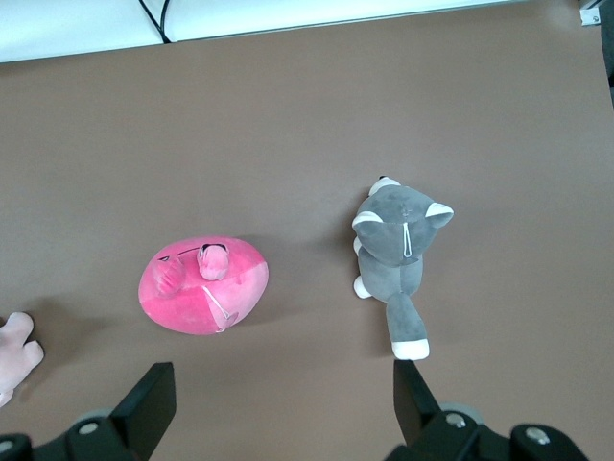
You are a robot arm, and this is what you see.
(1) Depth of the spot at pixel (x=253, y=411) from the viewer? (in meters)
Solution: 0.635 m
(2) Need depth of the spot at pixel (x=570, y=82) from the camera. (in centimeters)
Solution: 67.2 cm
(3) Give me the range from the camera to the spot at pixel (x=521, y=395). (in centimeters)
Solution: 65.0 cm
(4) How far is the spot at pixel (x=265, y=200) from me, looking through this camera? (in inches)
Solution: 25.5 in
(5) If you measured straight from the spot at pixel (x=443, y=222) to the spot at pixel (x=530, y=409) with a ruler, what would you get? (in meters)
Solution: 0.412 m
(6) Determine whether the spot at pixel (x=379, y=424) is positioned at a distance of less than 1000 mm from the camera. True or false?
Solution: True
